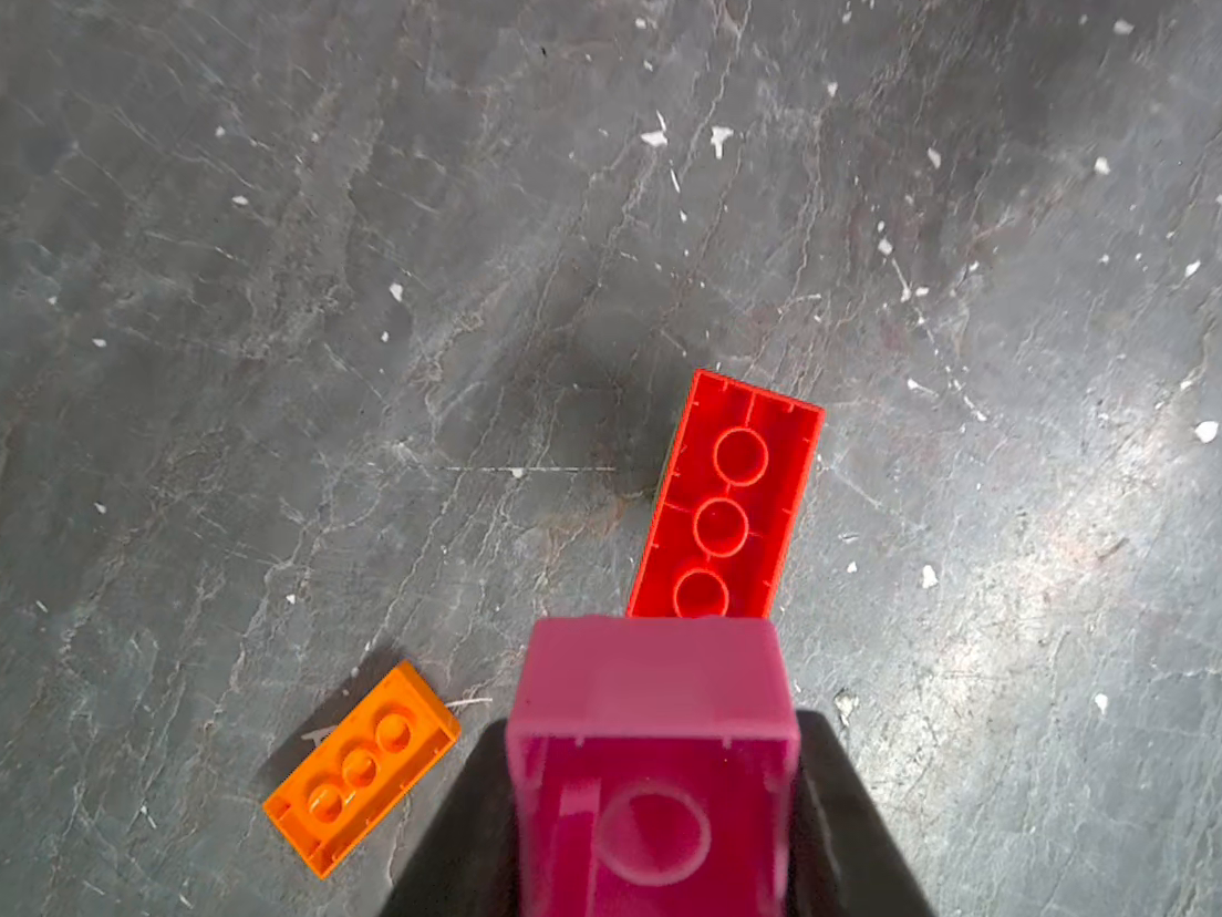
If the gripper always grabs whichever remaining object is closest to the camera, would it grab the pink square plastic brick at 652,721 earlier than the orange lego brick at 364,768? Yes.
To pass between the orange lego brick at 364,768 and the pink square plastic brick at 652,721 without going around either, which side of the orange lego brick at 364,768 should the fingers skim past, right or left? Right.
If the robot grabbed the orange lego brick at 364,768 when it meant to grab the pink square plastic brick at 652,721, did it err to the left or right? Left.
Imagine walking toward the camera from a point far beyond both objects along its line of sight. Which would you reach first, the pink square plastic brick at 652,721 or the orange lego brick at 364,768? The orange lego brick.
